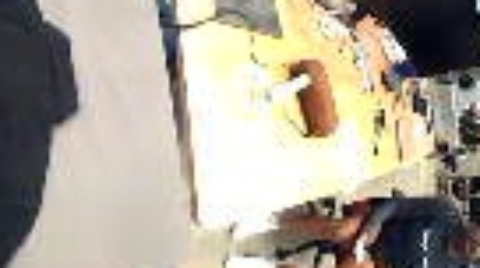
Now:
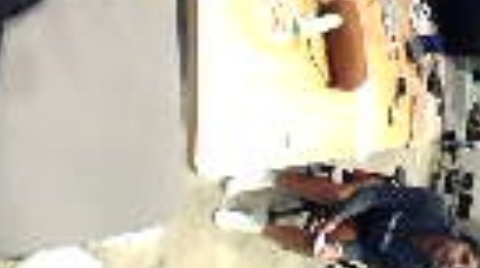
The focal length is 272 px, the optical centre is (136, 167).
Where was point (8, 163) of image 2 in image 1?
[60, 231]
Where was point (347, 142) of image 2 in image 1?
[336, 179]
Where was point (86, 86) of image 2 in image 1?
[112, 170]
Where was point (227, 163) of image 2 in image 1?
[226, 217]
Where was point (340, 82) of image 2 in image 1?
[316, 132]
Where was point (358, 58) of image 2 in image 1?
[329, 108]
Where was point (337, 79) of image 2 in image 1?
[313, 129]
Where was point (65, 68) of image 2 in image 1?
[96, 159]
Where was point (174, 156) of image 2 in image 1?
[180, 215]
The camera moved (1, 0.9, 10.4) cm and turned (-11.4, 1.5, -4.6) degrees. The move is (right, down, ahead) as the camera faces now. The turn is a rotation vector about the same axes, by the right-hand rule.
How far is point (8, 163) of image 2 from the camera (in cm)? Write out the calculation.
In image 1: (60, 231)
Lens distortion: too large to triangulate
Depth by eye ≈ 24.4 cm
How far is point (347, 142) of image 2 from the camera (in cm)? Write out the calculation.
In image 1: (336, 179)
Lens distortion: too large to triangulate
Depth by eye ≈ 59.4 cm
